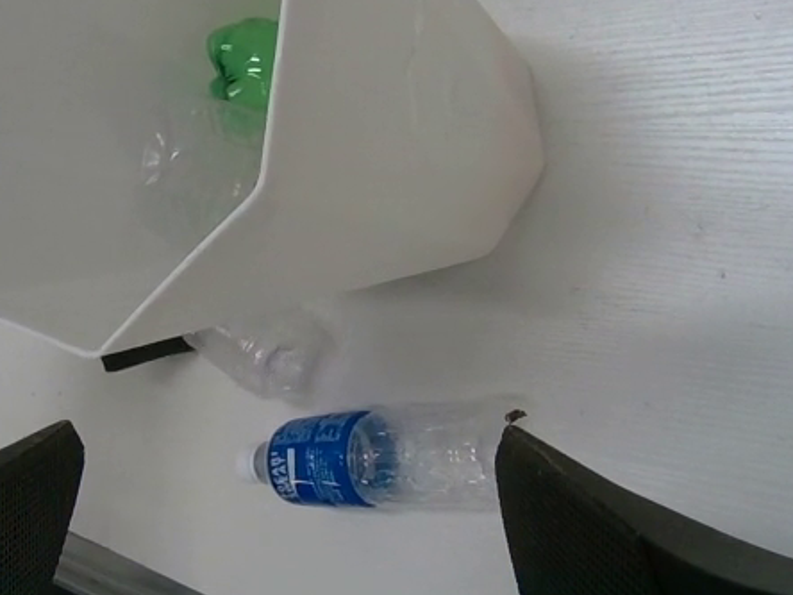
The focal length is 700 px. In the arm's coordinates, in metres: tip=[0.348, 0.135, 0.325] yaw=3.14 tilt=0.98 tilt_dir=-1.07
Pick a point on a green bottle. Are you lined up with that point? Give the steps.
Green bottle: pixel (240, 58)
Spot straight below the gripper: (622, 355)
Gap right in the picture ≈ -0.168 m
Gap up in the picture ≈ 0.159 m
Picture right, in the arm's axes = (cos(yaw), sin(yaw)) = (cos(3.14), sin(3.14)) = (-1.000, 0.002)
Picture up, in the arm's axes = (-sin(yaw), cos(yaw)) = (-0.002, -1.000)
Move = gap right × picture right + gap up × picture up = -0.168 × (-1.000, 0.002) + 0.159 × (-0.002, -1.000) = (0.168, -0.159) m
New position = tip + move = (0.348, 0.135) + (0.168, -0.159) = (0.516, -0.024) m
Length of the move = √(0.168² + (-0.159)²) = 0.231 m
Lined up (within 0.02 m)? 0.231 ≥ 0.02, so no
